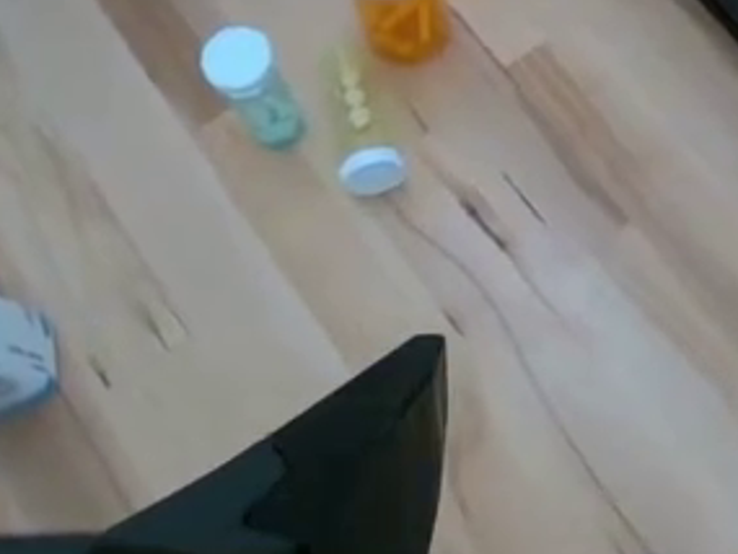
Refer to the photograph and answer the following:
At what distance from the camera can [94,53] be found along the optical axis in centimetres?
40.8

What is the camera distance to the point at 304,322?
35.8 centimetres

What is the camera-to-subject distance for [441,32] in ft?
1.216

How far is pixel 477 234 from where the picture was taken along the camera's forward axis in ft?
1.169

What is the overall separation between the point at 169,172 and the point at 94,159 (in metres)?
0.034

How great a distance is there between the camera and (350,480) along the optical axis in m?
0.071

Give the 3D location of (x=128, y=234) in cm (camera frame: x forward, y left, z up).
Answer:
(38.1, 9.9, 1.9)

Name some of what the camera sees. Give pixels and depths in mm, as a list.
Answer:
- loose white cap (371,169): 351 mm

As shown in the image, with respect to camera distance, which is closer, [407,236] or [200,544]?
[200,544]

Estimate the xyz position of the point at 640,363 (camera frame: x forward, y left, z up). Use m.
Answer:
(0.330, -0.110, -0.035)

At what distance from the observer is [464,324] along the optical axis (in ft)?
1.138

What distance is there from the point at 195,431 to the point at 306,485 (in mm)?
293

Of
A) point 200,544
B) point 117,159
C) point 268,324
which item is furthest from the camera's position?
point 117,159

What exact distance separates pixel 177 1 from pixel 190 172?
0.088m

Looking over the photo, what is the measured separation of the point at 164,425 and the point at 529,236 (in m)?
0.164

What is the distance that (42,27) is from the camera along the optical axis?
0.416 meters

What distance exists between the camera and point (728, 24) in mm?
357
